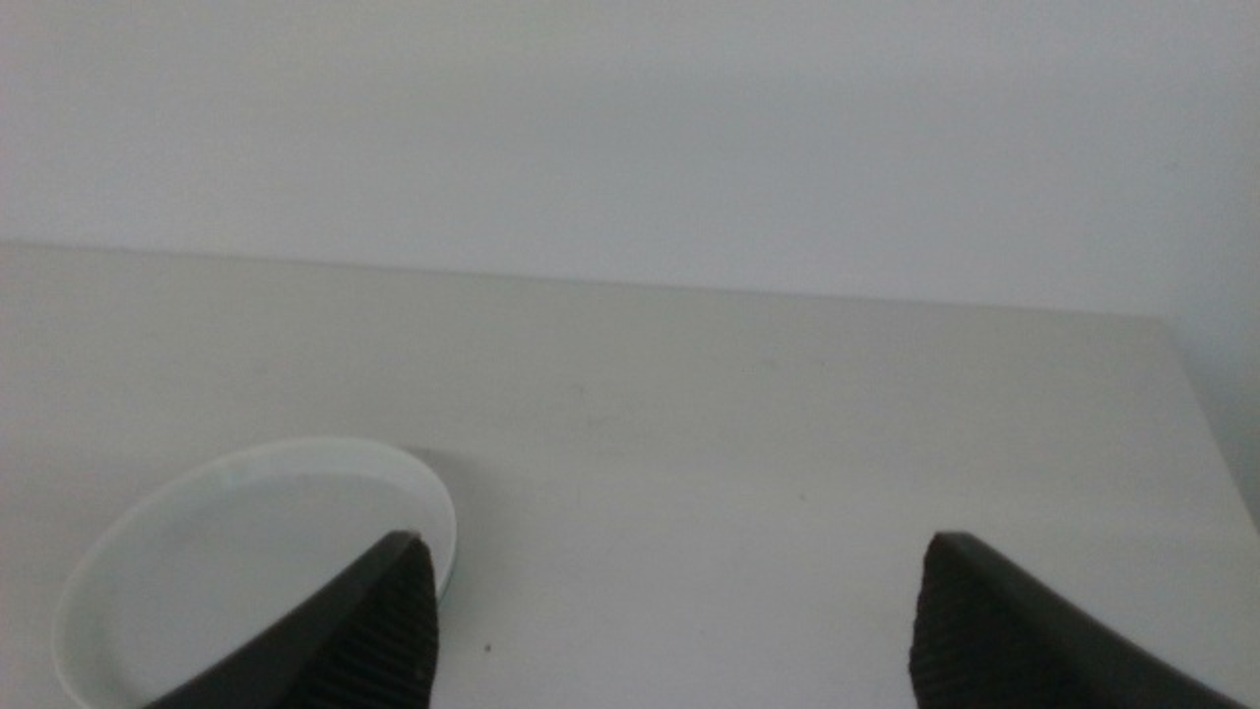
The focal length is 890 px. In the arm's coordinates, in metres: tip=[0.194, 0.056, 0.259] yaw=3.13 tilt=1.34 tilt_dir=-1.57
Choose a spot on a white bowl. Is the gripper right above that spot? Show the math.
White bowl: pixel (237, 552)
Spot straight below the gripper: below the image
Error right in the image ≈ -0.230 m
Error up in the image ≈ 0.252 m
Image right, in the arm's axes = (cos(yaw), sin(yaw)) = (cos(3.13), sin(3.13)) = (-1.000, 0.012)
Image up, in the arm's axes = (-sin(yaw), cos(yaw)) = (-0.012, -1.000)
Move = error right · image right + error up · image up = -0.230 · (-1.000, 0.012) + 0.252 · (-0.012, -1.000) = (0.227, -0.255) m
New position = tip + move = (0.194, 0.056) + (0.227, -0.255) = (0.421, -0.199) m
Distance to move = √(0.227² + (-0.255)²) = 0.341 m
Lined up (within 0.02 m)? 0.341 ≥ 0.02, so no
